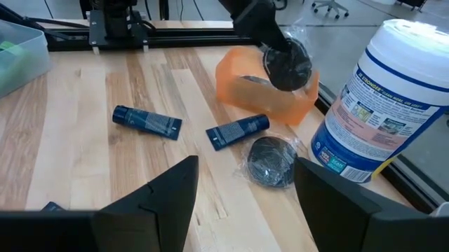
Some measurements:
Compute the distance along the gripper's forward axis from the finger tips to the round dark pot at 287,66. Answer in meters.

0.291m

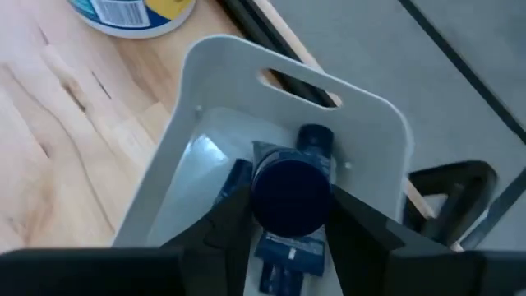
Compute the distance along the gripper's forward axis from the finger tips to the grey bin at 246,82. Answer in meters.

0.092m

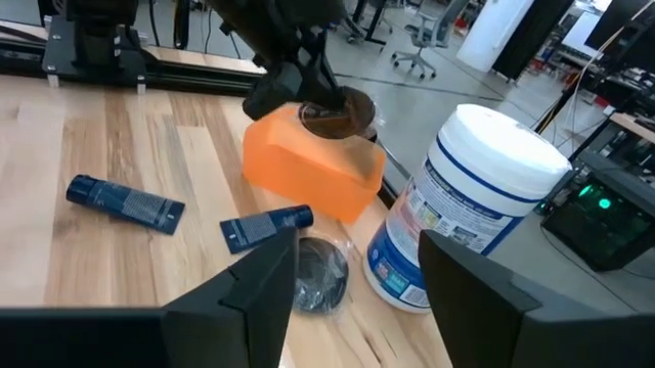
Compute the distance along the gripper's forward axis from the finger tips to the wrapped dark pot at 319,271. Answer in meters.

0.214m

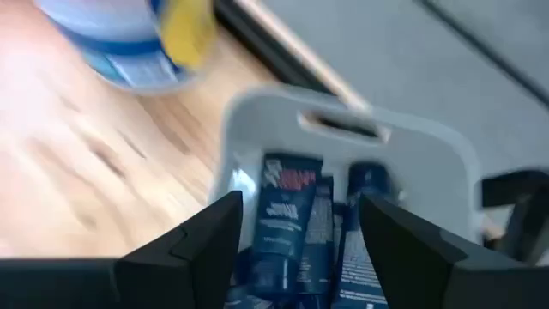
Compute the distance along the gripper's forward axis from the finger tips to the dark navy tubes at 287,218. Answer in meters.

0.044m

